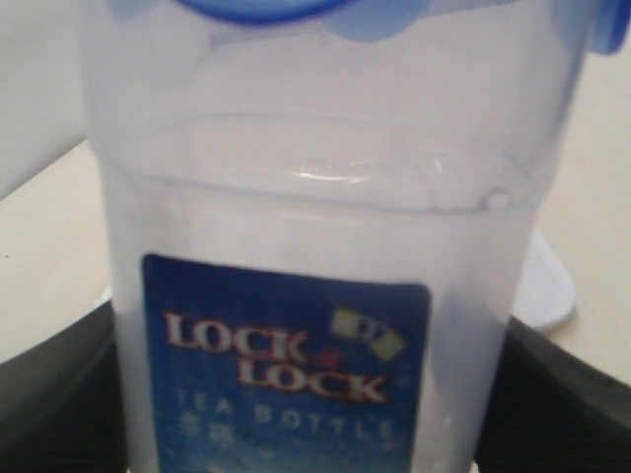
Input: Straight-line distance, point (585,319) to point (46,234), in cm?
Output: 39.8 centimeters
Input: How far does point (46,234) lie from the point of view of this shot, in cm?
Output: 41.2 centimeters
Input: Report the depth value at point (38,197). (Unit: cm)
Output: 47.8 centimeters
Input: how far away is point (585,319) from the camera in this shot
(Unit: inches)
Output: 9.5 inches
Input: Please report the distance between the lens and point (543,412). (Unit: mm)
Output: 79 millimeters
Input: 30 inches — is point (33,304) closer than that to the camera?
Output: yes
